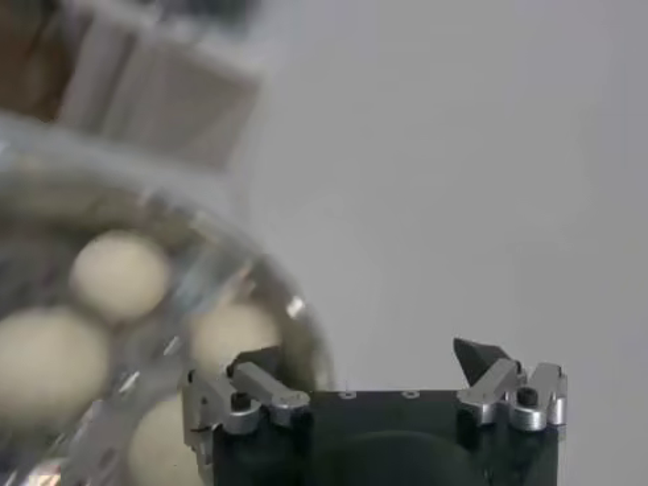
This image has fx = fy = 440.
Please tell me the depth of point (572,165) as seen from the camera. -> About 0.438 m.
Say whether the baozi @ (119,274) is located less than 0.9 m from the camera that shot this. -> Yes.
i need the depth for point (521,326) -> About 0.447 m.
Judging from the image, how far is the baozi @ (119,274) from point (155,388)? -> About 0.097 m.
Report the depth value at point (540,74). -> About 0.479 m.
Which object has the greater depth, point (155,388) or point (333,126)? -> Point (333,126).
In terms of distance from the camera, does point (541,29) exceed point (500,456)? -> Yes.
